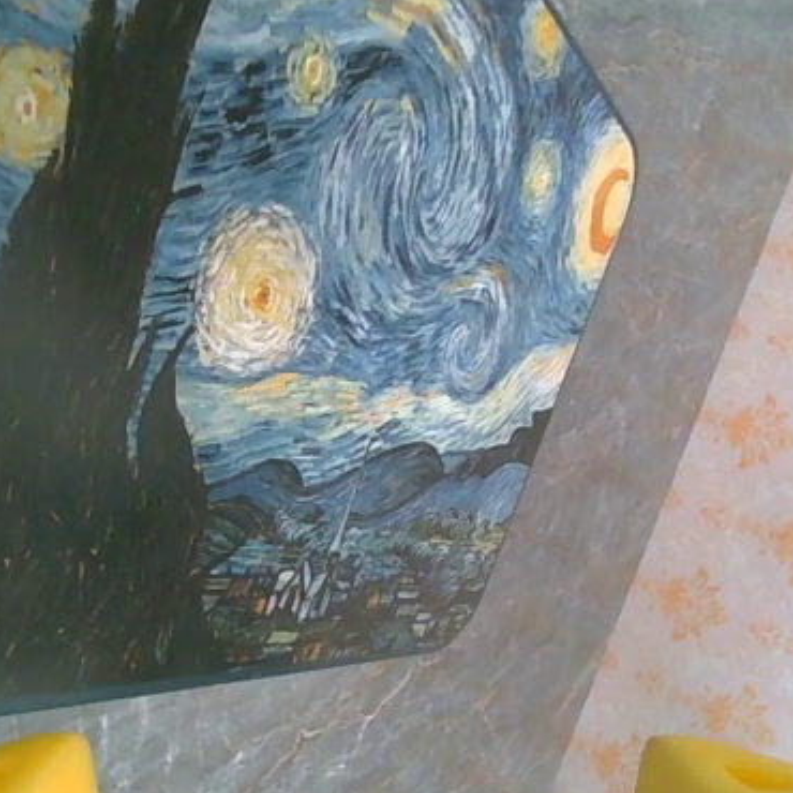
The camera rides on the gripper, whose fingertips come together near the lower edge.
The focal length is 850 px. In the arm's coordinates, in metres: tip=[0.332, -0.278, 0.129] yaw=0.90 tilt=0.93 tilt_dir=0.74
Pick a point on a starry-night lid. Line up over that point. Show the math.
Starry-night lid: at (172, 275)
Going straight down, the gripper lands at: (125, 620)
Error right in the image: about 0.017 m
Error up in the image: about 0.043 m
Image right, in the arm's axes = (cos(yaw), sin(yaw)) = (cos(0.90), sin(0.90)) = (0.622, 0.783)
Image up, in the arm's axes = (-sin(yaw), cos(yaw)) = (-0.783, 0.622)
Move = error right * image right + error up * image up = 0.017 * (0.622, 0.783) + 0.043 * (-0.783, 0.622) = (-0.023, 0.040) m
New position = tip + move = (0.332, -0.278) + (-0.023, 0.040) = (0.309, -0.238) m
Distance to move = sqrt((-0.023)^2 + 0.040^2) = 0.046 m
Lined up already (within 0.02 m)? 0.046 >= 0.02, so no
